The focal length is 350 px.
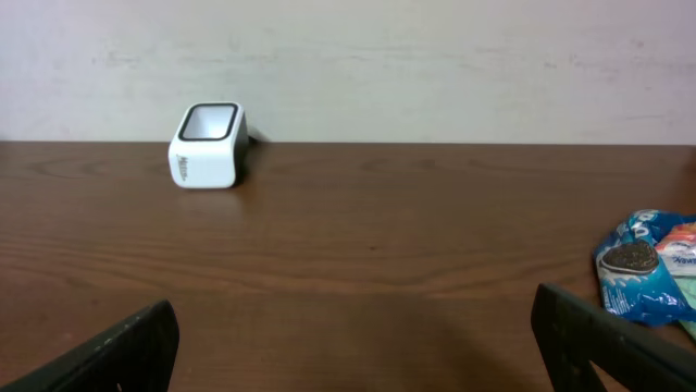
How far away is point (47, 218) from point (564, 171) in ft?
2.32

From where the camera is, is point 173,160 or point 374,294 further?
point 173,160

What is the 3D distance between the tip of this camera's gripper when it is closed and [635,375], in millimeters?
61

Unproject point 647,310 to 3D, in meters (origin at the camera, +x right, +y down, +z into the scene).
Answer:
(0.237, 0.091, 0.273)

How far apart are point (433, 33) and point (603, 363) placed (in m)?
0.54

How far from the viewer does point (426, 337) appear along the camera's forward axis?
283 millimetres

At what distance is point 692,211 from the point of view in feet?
1.40

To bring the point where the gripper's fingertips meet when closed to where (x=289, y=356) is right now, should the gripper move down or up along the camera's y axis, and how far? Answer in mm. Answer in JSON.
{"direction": "down", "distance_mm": 90}

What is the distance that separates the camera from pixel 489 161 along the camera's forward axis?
553 mm

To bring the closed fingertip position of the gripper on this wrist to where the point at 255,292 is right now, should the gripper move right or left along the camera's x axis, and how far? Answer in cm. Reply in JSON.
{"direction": "left", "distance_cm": 8.3}

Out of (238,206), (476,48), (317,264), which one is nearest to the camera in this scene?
(317,264)

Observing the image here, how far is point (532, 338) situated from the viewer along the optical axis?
11.03 inches

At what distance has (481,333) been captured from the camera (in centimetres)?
28.5

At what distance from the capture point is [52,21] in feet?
1.81

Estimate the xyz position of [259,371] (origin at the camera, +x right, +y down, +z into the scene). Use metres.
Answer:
(-0.063, 0.131, 0.260)

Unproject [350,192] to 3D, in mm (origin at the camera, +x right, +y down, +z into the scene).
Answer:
(8, -3, 478)

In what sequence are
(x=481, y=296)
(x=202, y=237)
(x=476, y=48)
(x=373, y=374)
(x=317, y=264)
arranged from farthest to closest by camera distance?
(x=476, y=48) → (x=202, y=237) → (x=317, y=264) → (x=481, y=296) → (x=373, y=374)

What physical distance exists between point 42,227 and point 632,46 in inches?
33.01

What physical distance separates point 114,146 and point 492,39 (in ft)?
2.16

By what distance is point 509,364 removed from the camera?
0.26 meters

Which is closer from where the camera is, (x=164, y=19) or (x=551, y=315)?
(x=551, y=315)

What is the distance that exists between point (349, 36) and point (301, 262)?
35.9 centimetres

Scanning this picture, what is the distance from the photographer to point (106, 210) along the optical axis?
0.45 meters

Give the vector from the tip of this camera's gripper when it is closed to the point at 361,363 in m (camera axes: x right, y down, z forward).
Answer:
(0.013, 0.092, 0.170)

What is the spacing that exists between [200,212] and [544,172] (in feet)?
1.59

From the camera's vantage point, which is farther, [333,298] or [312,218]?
[312,218]

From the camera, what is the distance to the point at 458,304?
0.31 meters
